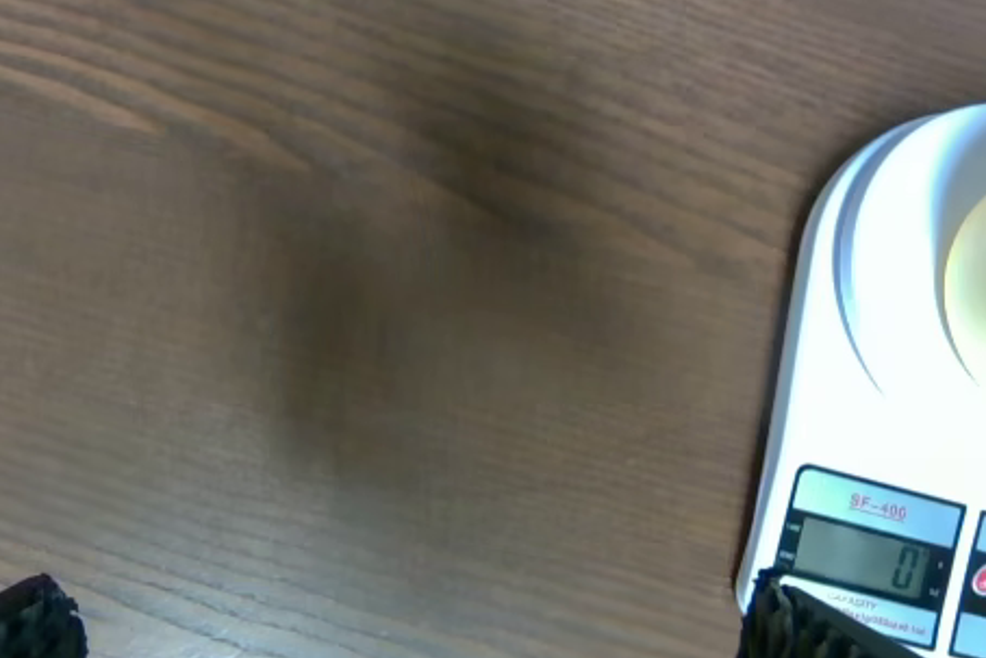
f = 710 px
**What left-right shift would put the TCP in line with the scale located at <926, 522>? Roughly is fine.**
Just about 19 cm to the right.

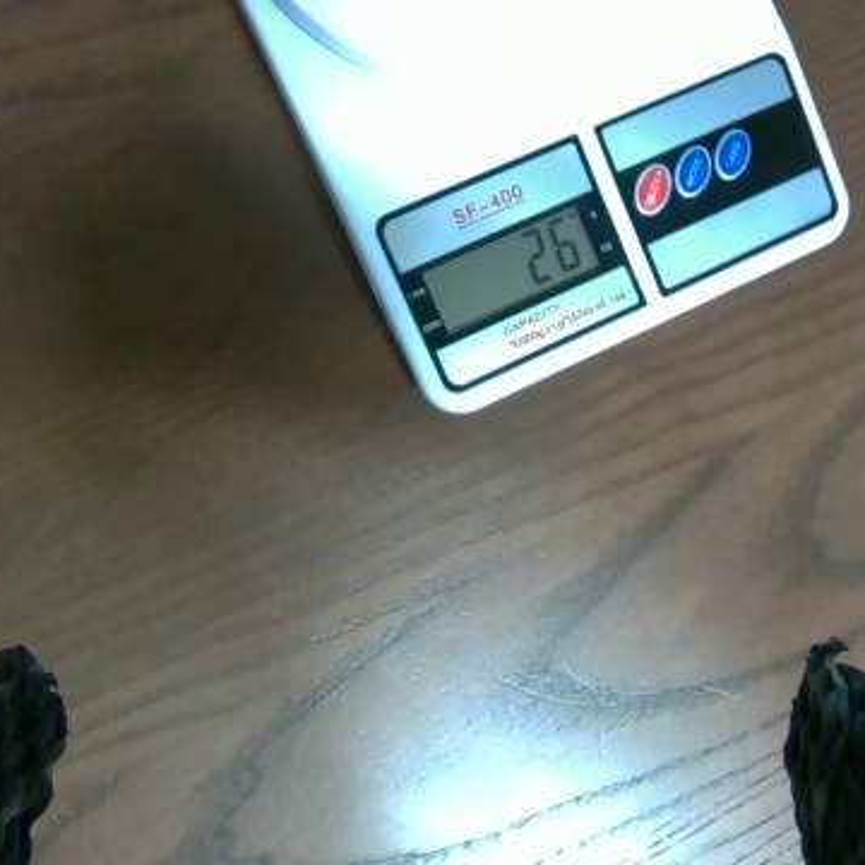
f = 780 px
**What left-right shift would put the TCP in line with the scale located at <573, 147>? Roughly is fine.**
Just about 4 cm to the right.

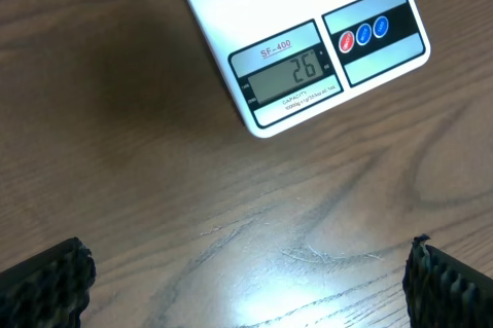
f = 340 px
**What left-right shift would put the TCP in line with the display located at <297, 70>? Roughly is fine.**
Just about 3 cm to the right.

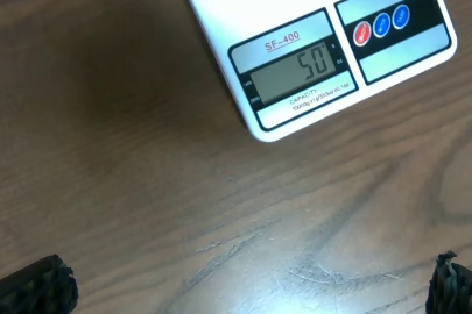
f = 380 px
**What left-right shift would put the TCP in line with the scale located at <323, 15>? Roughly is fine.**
Just about 4 cm to the right.

